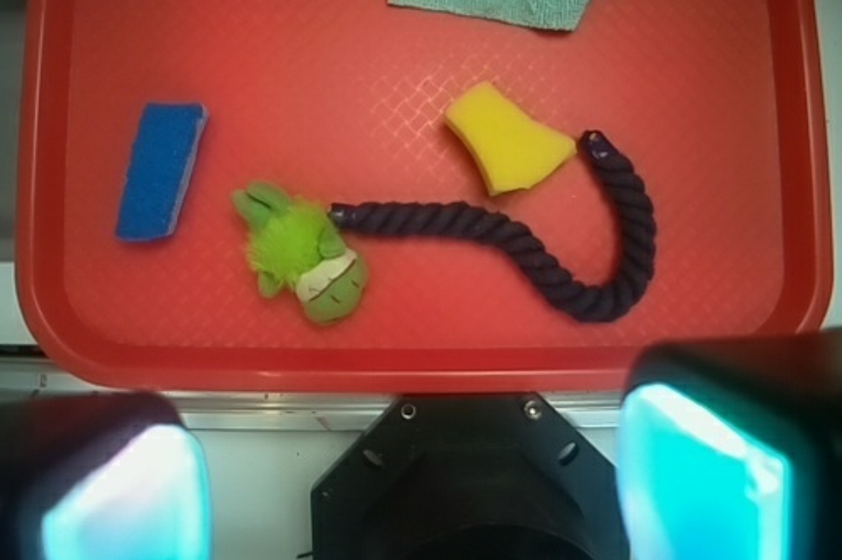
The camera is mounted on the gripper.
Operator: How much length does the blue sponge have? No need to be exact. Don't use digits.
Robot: Three inches.
